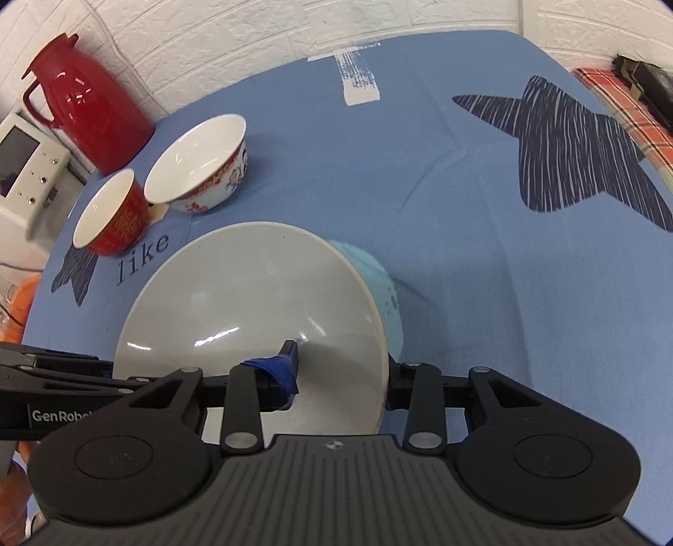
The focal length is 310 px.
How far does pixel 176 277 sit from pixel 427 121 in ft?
0.80

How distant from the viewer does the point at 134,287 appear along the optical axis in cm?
26.3

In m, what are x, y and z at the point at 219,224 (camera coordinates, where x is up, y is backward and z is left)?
(0.043, -0.264, 0.103)

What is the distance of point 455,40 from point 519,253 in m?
0.37

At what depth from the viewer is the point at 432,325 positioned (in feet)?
0.56

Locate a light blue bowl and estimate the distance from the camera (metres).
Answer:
(389, 294), 0.186 metres

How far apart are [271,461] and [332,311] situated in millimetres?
91

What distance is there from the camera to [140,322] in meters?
0.15

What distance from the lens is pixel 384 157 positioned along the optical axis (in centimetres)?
24.5

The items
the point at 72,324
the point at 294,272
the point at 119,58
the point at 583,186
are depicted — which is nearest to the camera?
the point at 294,272

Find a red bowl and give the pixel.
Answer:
(111, 214)

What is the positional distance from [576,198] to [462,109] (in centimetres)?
13.9

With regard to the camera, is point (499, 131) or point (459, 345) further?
point (499, 131)

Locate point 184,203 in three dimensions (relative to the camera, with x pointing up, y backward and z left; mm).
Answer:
(58, -237, 126)

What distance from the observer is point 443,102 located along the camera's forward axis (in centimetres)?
26.4

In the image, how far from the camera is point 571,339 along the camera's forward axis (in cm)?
13.8

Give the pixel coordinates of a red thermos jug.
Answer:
(84, 105)

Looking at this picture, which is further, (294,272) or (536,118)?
(536,118)

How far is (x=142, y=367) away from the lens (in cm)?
14.5

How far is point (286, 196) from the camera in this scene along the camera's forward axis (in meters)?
0.25
